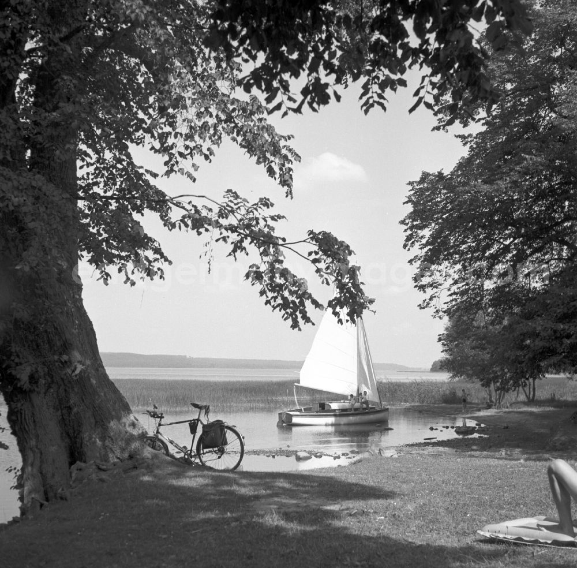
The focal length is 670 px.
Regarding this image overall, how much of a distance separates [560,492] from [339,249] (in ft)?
18.1

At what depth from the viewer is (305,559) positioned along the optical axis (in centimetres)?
569

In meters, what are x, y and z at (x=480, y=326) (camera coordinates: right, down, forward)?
(6.96, 1.54, 24.38)

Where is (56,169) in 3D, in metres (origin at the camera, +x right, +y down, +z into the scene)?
(-3.78, -1.87, 10.95)

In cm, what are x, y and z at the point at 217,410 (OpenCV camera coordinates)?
(-412, 729, 3881)

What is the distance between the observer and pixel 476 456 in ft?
51.3

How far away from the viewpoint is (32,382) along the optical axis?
403 inches

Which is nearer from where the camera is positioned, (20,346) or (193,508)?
(193,508)

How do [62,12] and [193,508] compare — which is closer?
[193,508]

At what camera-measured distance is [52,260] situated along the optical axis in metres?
8.88

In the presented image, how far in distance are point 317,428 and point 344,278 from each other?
79.8 feet

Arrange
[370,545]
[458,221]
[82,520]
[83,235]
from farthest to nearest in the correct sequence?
1. [458,221]
2. [83,235]
3. [82,520]
4. [370,545]

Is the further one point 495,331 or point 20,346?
point 495,331

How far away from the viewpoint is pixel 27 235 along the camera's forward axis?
1022 centimetres

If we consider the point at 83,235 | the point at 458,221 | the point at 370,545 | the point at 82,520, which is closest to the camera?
the point at 370,545

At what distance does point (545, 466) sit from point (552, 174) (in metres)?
10.7

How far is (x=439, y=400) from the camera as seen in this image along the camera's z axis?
48.7 meters

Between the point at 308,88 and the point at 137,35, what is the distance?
5.65 meters

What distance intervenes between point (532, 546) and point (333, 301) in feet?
18.0

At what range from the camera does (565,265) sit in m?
20.8

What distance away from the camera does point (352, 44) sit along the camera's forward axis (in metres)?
7.86

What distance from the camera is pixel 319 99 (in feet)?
16.8

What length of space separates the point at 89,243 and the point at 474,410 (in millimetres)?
34324
